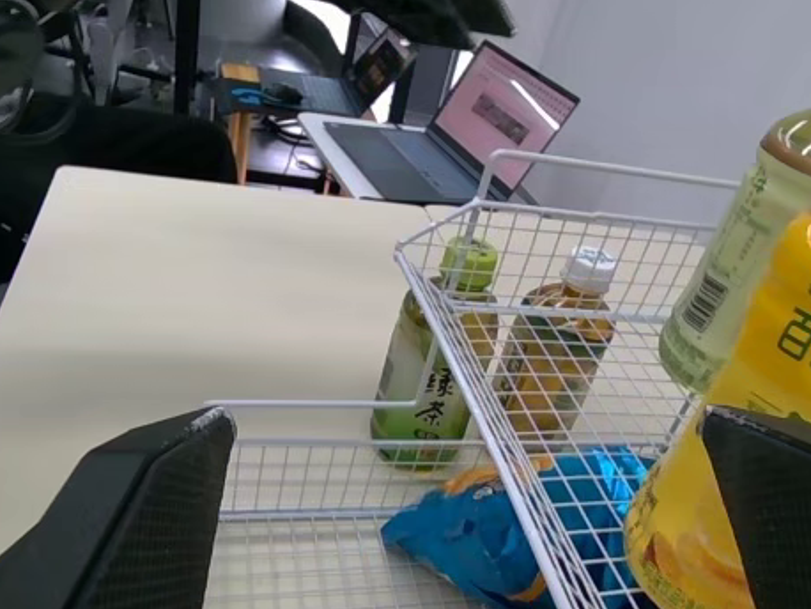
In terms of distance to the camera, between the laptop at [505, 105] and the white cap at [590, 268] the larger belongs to the laptop.
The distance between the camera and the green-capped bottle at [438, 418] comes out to 40.6 centimetres.
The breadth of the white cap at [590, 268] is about 2.6 centimetres.
